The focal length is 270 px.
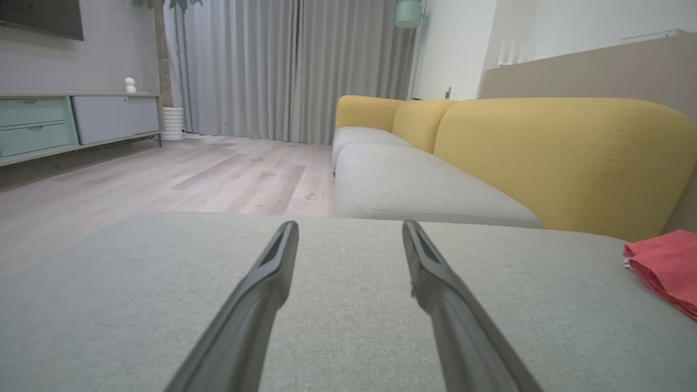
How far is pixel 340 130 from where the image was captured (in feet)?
8.434

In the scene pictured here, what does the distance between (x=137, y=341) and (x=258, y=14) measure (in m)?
3.905

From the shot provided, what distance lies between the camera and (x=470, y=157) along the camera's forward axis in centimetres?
122.1

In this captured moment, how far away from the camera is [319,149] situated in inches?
127.63

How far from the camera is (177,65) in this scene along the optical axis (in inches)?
127.83

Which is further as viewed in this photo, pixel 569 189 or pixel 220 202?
pixel 220 202

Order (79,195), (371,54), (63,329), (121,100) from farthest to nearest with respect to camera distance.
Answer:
(371,54) → (121,100) → (79,195) → (63,329)

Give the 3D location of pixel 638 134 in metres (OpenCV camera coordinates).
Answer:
(0.687, -0.173, 0.592)

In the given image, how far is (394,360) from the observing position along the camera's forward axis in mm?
217

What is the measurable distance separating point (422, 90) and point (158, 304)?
3161mm

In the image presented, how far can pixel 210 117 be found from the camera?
11.525 ft

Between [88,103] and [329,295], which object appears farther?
[88,103]

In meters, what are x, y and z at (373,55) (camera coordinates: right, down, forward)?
(0.322, -1.944, 3.361)

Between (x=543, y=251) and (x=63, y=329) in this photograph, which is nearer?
(x=63, y=329)

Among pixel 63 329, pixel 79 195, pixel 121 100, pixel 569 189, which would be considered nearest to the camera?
pixel 63 329

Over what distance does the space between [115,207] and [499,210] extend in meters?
1.661

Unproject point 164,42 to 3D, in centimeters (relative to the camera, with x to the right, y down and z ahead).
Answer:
(-191.9, -172.0, 267.6)

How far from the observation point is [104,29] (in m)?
2.105

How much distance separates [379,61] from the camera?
3387 mm

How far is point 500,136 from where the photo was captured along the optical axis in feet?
3.328

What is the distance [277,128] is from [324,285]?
364.5 centimetres

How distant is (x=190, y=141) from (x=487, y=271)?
339.2 centimetres

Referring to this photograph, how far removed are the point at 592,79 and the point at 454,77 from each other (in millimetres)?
1286
